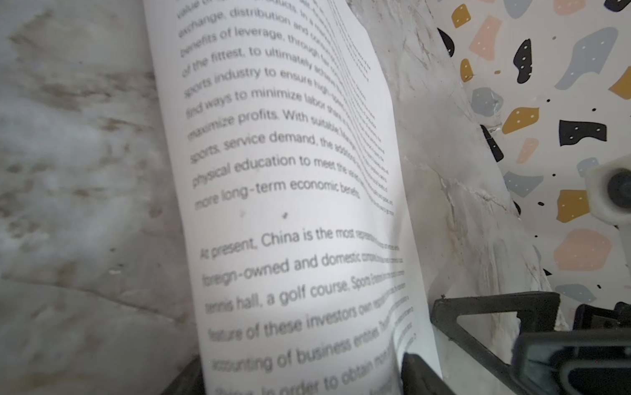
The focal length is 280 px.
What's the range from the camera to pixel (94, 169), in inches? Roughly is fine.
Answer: About 3 in
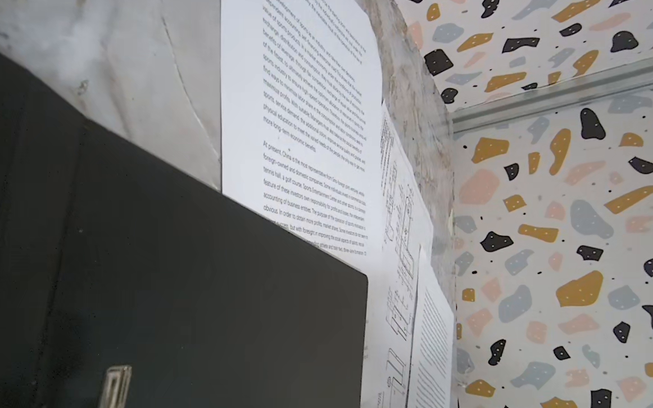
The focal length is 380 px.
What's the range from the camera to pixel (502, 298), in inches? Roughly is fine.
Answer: About 27 in
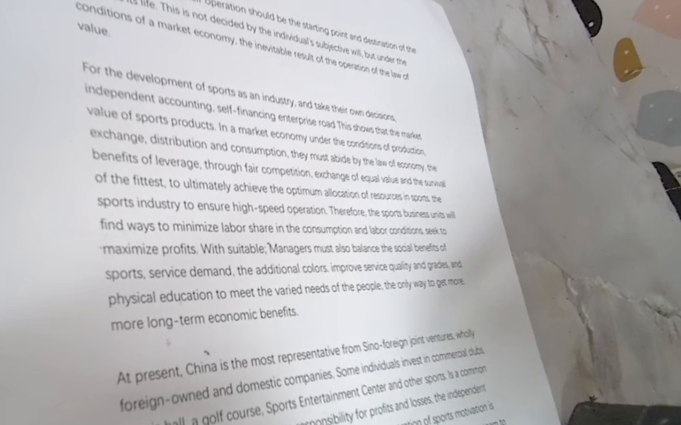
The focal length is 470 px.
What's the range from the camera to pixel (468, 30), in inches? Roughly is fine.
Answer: About 11 in
